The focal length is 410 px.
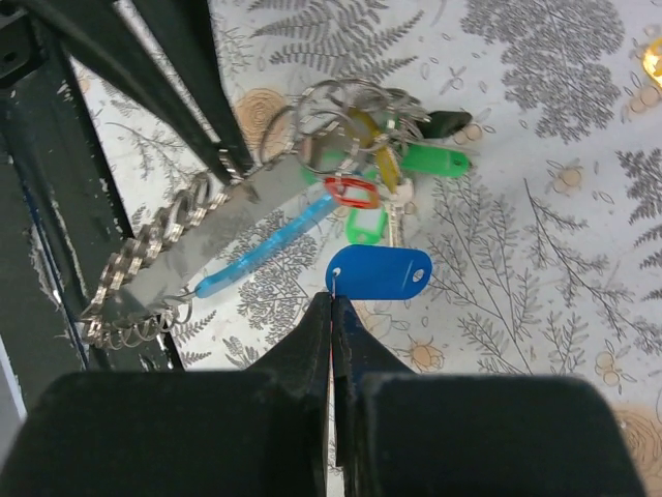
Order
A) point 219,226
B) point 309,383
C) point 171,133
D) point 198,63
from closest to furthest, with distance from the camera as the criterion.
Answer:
point 309,383 < point 198,63 < point 219,226 < point 171,133

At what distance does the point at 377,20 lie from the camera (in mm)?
249

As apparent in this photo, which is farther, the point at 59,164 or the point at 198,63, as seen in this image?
the point at 59,164

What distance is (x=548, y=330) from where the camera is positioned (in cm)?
23.0

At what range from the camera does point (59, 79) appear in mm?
290

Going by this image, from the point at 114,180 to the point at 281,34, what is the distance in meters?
0.15

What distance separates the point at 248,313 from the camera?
0.861 feet

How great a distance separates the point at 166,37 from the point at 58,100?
0.822 ft

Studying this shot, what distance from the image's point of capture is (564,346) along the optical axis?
0.750 feet

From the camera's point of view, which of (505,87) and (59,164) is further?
(59,164)

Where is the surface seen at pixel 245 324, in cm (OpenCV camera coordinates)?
(-5.8, 4.6, 26.3)

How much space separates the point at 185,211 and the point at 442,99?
176 millimetres

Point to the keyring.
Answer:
(333, 133)

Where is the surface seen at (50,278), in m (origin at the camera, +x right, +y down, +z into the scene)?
(-0.203, 0.018, 0.285)

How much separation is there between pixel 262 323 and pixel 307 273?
0.04 metres

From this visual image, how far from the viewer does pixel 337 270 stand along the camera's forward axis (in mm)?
148

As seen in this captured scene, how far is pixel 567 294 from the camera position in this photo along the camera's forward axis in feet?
0.75

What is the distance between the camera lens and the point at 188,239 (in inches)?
5.57
